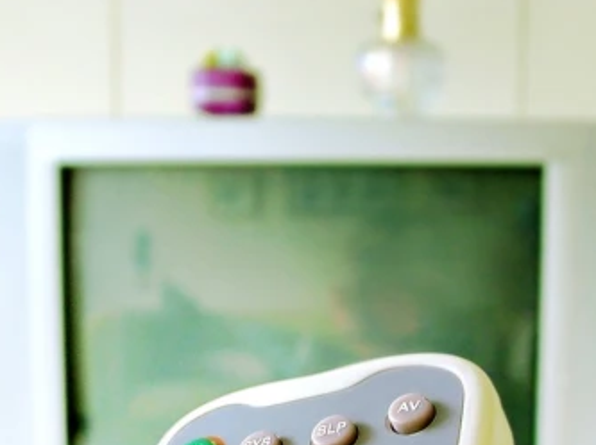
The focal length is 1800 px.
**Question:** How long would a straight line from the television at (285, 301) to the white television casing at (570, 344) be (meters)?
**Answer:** about 0.3m

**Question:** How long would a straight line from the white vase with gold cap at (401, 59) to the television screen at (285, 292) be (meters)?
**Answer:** about 0.4m

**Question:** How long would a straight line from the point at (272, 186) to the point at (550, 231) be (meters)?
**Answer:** about 0.3m

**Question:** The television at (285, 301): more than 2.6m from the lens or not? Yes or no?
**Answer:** no

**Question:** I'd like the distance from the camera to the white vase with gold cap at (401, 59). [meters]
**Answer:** about 2.2m

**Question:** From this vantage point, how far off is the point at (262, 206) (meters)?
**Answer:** about 2.0m

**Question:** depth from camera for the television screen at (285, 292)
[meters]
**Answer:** about 2.0m

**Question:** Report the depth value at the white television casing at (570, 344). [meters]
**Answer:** about 2.0m

